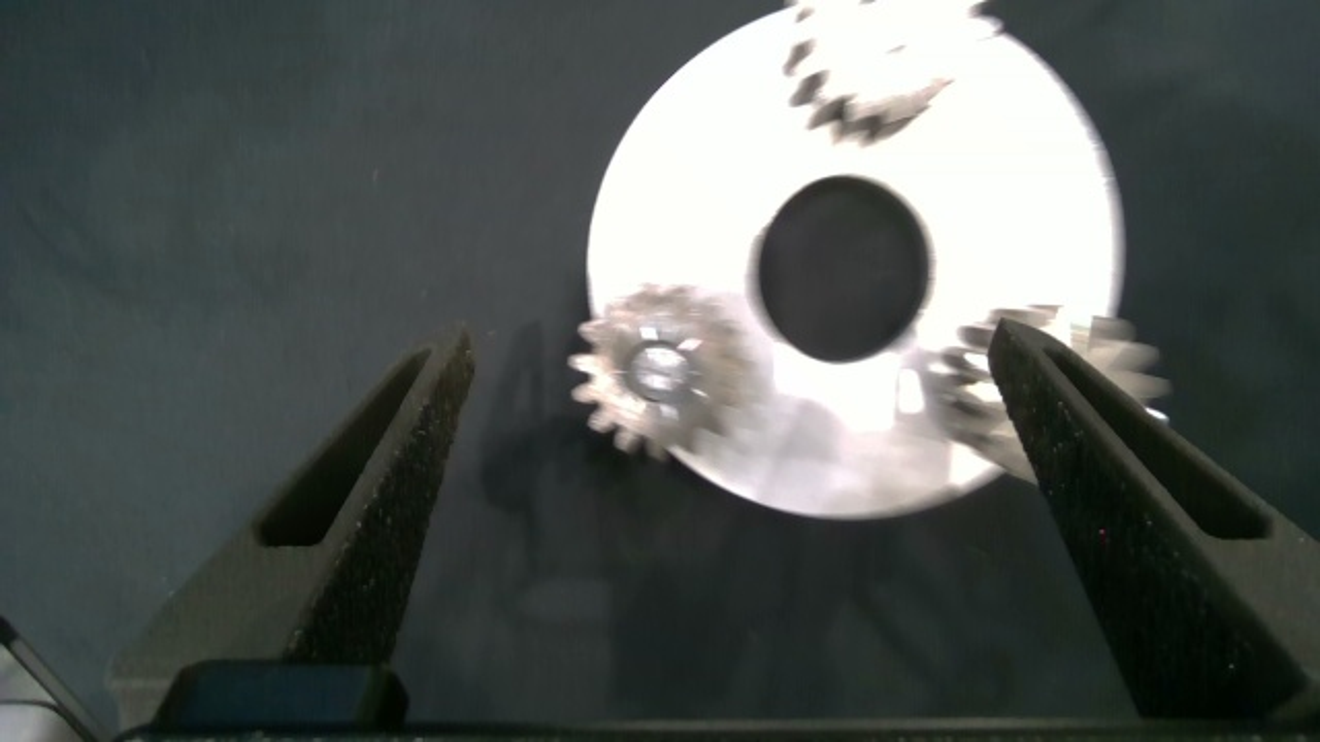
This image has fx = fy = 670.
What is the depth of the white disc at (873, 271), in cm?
17.6
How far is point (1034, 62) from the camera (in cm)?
17.3
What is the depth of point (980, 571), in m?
0.195
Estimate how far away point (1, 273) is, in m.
0.201
